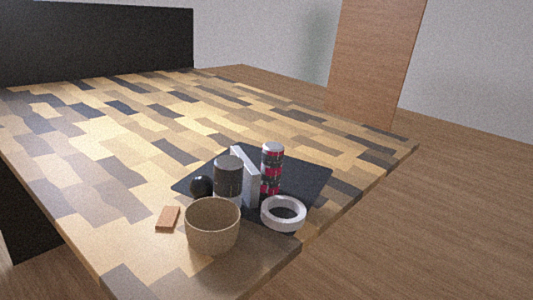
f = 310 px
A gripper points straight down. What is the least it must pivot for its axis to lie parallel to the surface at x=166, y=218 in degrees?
90

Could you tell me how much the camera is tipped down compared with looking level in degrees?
26

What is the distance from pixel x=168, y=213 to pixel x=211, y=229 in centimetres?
10

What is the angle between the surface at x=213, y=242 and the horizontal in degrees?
86

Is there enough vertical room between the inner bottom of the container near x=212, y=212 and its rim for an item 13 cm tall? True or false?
False.

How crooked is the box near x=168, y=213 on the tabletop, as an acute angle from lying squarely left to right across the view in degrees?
89

